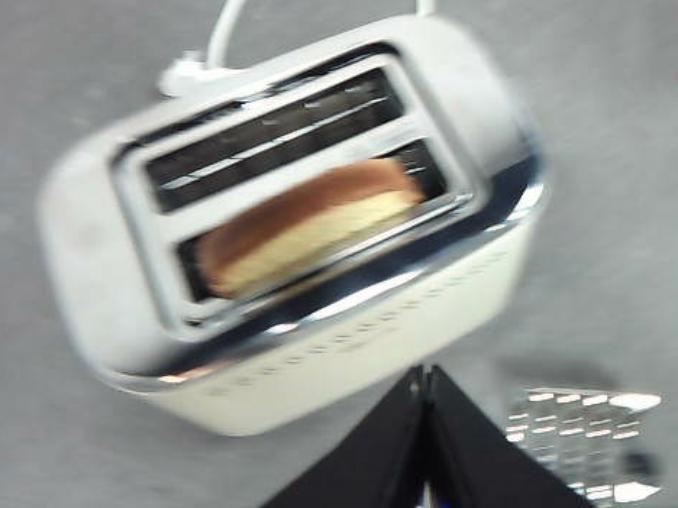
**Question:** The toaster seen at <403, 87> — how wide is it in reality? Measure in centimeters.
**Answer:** Probably around 25.1 cm.

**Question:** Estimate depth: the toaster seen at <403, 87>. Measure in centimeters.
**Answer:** 35.6 cm or so.

